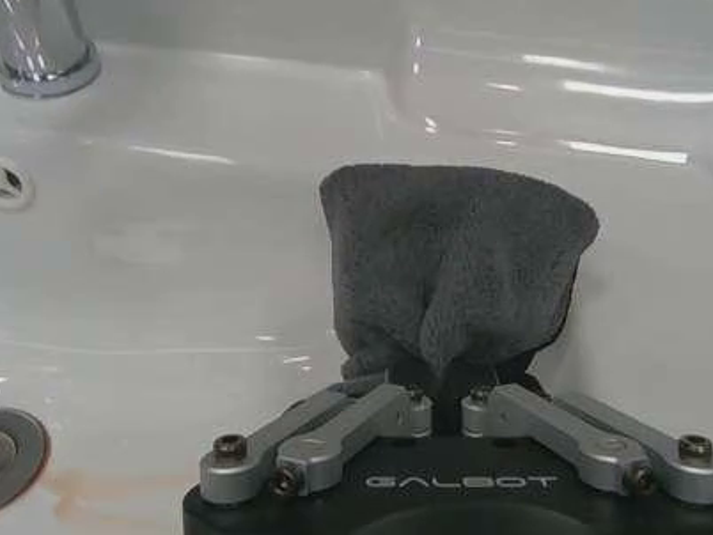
What depth would a depth sensor at the camera report for point column 518, row 36 in cm?
Answer:
Approx. 34 cm.
Which is closer to where the photo was taken from, point column 417, row 303 or point column 0, row 355?
Answer:
Point column 417, row 303.
Along the viewing direction, how far away is point column 25, row 270 in cm?
Answer:
Approx. 34 cm.
If I'm looking through this camera, how far away is point column 644, row 61 in cm?
Answer:
Approx. 34 cm.
Camera-to-point column 250, row 348 range in cm?
Answer:
Approx. 32 cm.
please estimate depth for point column 261, row 225
(in cm)
Answer:
Approx. 32 cm.
